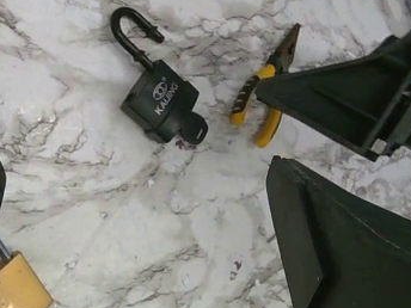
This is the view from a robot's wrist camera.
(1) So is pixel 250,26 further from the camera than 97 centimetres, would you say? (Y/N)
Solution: N
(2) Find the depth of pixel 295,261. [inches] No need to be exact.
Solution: 5 inches
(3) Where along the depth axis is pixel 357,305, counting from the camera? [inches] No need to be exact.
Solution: 4 inches
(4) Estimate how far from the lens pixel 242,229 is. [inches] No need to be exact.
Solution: 19 inches
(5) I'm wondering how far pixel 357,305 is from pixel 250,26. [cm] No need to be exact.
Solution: 44 centimetres
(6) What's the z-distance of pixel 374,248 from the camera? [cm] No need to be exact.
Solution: 9 centimetres
